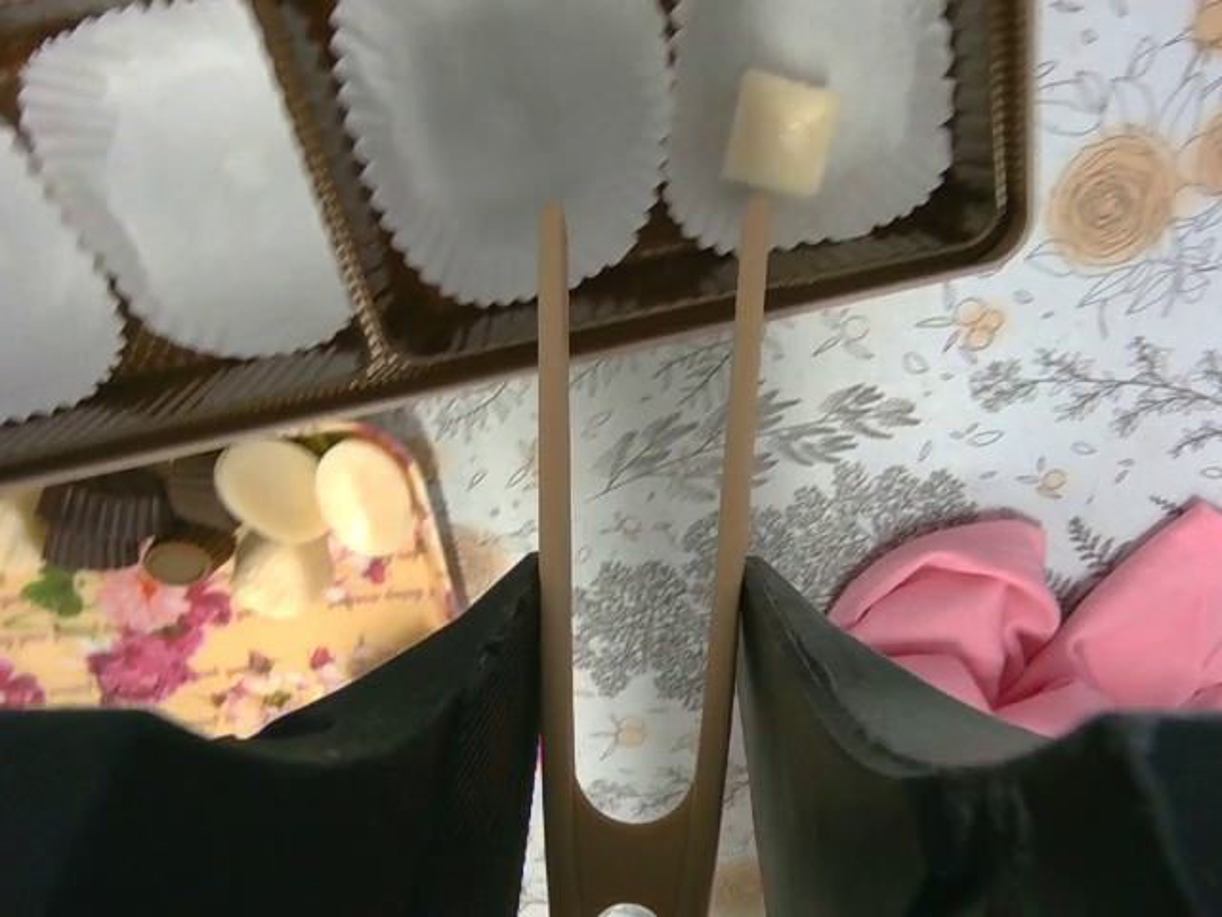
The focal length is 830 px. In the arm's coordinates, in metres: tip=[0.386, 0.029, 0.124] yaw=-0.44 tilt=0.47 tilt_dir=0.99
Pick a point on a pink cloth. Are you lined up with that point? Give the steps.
Pink cloth: at (1167, 639)
Where the gripper would land: (621, 374)
Gap right in the image ~ 0.200 m
Gap up in the image ~ -0.104 m
Image right, in the arm's axes = (cos(yaw), sin(yaw)) = (cos(-0.44), sin(-0.44)) = (0.905, -0.426)
Image up, in the arm's axes = (-sin(yaw), cos(yaw)) = (0.426, 0.905)
Move = gap right * image right + gap up * image up = 0.200 * (0.905, -0.426) + (-0.104) * (0.426, 0.905) = (0.137, -0.179) m
Goal = tip + move = (0.386, 0.029) + (0.137, -0.179) = (0.523, -0.150) m
Length of the move = sqrt(0.137**2 + (-0.179)**2) = 0.225 m
Lined up (within 0.02 m)? 0.225 >= 0.02, so no
